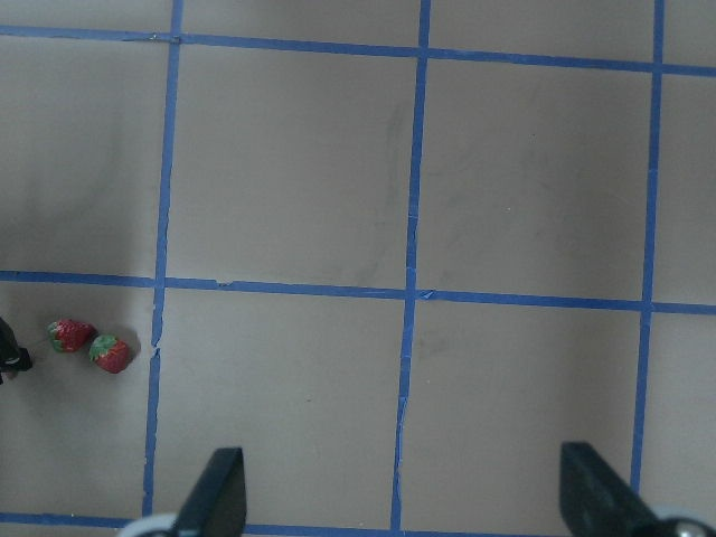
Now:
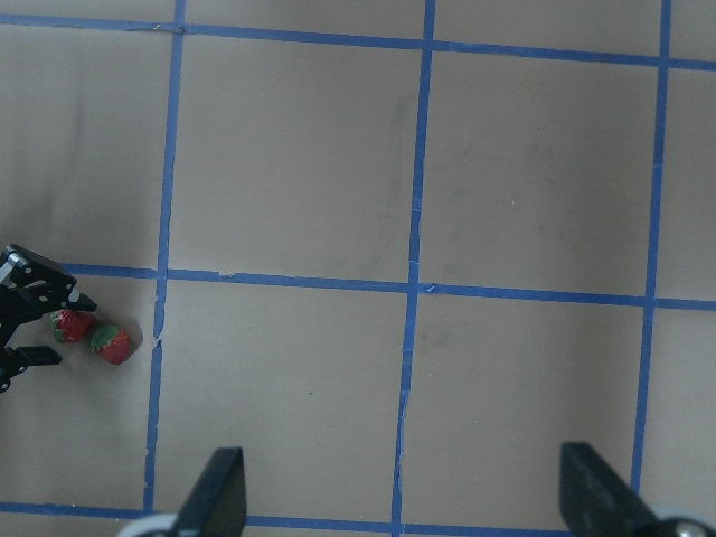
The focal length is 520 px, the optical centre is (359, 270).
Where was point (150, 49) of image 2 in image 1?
[147, 59]
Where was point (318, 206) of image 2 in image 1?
[315, 213]
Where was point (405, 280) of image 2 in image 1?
[403, 286]
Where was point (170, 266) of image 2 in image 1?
[168, 275]
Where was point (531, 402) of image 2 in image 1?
[530, 407]
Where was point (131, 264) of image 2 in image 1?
[129, 273]
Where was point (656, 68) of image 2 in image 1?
[650, 74]
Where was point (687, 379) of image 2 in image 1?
[685, 383]
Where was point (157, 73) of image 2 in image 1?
[154, 82]
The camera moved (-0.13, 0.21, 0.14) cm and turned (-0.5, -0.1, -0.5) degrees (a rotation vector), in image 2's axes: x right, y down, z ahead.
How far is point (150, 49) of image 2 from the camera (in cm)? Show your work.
Same point in image 1: (147, 59)
Lens distortion: small
Without the rotation = (147, 59) rotated by (0.5, 0.1, 0.5) degrees = (149, 52)
Disparity in y = 52 - 49 = 3 px, too small to triangulate
Depth by eye ≈ 50.3 cm
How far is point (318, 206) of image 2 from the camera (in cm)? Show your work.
Same point in image 1: (315, 213)
Lens distortion: small
Without the rotation = (315, 213) rotated by (0.5, 0.1, 0.5) degrees = (316, 208)
Disparity in x = 316 - 318 = -2 px, too small to triangulate
Depth by eye ≈ 50.6 cm
